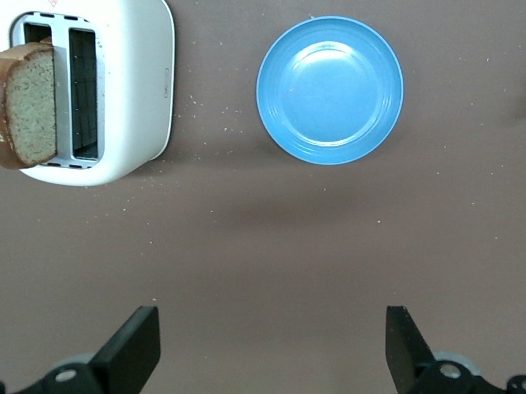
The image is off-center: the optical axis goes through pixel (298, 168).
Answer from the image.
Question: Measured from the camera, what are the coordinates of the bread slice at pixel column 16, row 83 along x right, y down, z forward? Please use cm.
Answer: -23.7, -7.1, 32.2

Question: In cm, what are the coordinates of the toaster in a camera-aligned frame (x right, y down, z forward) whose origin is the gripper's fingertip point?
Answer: -17.0, -19.5, 20.2

